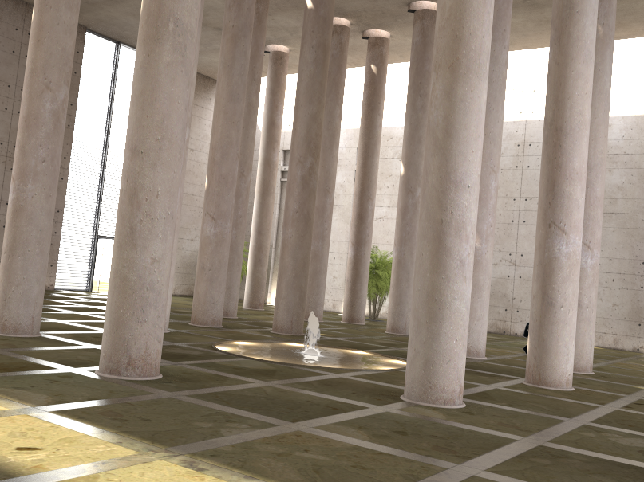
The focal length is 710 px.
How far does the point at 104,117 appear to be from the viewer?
2895 centimetres

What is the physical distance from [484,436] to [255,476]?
10.8 ft

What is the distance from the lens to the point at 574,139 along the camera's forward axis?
497 inches

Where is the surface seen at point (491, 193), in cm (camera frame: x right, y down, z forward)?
(401, -114, 1684)

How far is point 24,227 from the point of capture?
12.4 meters

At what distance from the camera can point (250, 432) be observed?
6.91 metres

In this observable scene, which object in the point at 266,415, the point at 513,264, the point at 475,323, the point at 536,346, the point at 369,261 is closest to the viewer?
the point at 266,415

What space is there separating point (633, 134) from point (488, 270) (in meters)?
11.7

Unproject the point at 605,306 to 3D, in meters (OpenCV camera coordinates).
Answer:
(9.91, 2.28, 25.01)

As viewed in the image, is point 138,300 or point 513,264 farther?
point 513,264

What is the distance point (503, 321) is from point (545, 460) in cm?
2060

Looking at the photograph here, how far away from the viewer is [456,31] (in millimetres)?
9722

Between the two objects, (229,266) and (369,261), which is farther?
(369,261)

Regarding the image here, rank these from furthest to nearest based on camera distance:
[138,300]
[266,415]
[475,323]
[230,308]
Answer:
[230,308]
[475,323]
[138,300]
[266,415]

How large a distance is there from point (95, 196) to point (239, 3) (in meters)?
13.5

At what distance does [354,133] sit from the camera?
103 feet

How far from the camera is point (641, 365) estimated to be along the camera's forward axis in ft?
63.2

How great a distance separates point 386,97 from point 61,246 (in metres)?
14.9

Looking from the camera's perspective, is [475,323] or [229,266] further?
[229,266]

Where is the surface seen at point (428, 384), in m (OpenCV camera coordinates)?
(1.41, 1.91, 9.48)

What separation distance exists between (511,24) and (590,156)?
370 inches

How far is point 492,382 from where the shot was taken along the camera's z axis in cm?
1248

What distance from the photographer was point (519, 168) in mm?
27155
